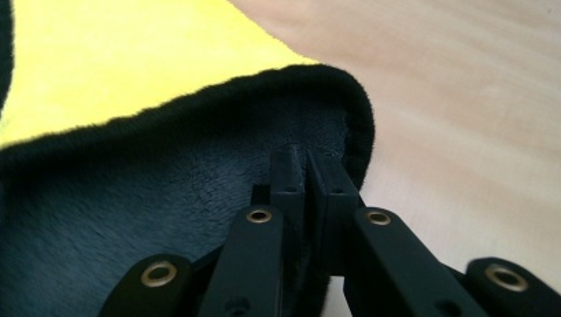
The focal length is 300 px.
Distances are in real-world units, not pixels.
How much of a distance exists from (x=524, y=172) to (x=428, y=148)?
0.148 ft

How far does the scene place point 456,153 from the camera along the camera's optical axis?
136 mm

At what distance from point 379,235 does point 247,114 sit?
0.08m

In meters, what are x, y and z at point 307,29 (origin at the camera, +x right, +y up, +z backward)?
(0.015, 0.070, -0.161)

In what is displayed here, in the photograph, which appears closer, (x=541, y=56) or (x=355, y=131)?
(x=355, y=131)

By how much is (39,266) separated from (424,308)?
0.10m

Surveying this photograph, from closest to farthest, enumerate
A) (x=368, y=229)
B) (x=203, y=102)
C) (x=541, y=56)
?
(x=368, y=229) → (x=203, y=102) → (x=541, y=56)

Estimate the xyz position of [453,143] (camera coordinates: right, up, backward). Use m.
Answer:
(0.080, 0.007, -0.138)

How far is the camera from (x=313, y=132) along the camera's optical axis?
12.3 cm

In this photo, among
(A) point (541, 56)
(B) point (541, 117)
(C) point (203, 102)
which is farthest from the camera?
(A) point (541, 56)

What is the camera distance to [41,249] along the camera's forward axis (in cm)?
9.0

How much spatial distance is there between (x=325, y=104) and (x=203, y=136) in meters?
0.05

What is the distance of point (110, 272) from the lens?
3.48 inches

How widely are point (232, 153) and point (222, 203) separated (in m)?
0.02

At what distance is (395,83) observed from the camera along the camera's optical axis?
15.1cm

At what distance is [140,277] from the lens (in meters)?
0.06

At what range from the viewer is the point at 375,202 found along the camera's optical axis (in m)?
0.12

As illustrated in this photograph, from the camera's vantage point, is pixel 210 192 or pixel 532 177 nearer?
pixel 210 192

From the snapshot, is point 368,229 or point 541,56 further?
point 541,56

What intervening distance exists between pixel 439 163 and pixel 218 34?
0.393 feet

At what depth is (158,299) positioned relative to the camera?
52 mm

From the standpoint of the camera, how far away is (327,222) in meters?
0.08

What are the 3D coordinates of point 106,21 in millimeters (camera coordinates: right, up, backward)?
(-92, 73, -156)
